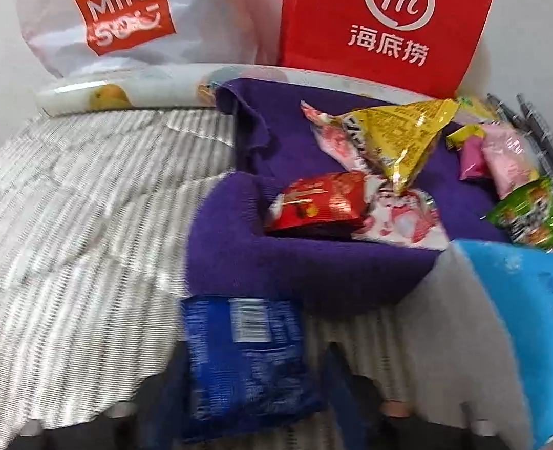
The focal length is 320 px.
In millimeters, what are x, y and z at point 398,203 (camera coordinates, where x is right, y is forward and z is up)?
(69, 169, 14)

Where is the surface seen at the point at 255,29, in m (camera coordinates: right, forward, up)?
(-0.020, 0.316, 0.229)

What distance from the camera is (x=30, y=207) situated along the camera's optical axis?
6.50 inches

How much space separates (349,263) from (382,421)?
6.3 cm

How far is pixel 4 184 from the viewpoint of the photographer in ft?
0.59

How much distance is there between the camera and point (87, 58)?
24.8 cm

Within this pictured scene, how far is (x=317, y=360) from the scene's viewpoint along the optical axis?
0.12m

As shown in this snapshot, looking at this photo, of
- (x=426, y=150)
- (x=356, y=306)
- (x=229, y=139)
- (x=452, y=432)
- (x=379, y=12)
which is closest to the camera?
(x=452, y=432)

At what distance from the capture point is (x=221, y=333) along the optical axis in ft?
0.36

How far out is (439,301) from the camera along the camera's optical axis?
0.11m

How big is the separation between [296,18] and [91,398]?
362 millimetres

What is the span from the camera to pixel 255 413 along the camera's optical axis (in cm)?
9.2

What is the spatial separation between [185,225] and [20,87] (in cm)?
49.0

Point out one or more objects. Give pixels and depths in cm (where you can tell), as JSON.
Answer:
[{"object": "dark blue snack packet", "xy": [247, 364], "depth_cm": 10.2}, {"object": "green packet", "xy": [528, 216]}, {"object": "yellow triangular packet", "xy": [406, 138], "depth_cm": 16.8}, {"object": "red packet", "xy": [319, 210], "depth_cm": 14.8}, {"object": "purple towel", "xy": [304, 271], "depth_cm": 11.8}]

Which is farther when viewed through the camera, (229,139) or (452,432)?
(229,139)

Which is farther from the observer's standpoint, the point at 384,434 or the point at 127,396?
the point at 127,396

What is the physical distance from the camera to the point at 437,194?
231 millimetres

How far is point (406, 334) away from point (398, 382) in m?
0.02
